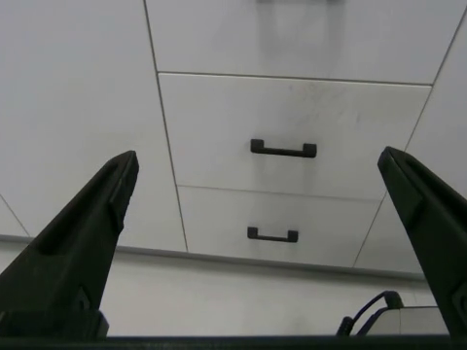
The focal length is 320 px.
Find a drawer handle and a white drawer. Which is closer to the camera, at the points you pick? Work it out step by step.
Drawer handle: at (257, 144), depth ≈ 47.2 cm
White drawer: at (377, 40), depth ≈ 37.5 cm
Compare the depths: 37.5 < 47.2
Closer to the camera: white drawer
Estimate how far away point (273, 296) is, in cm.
71.7
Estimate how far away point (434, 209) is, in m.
0.093
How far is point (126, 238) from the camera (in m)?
0.672
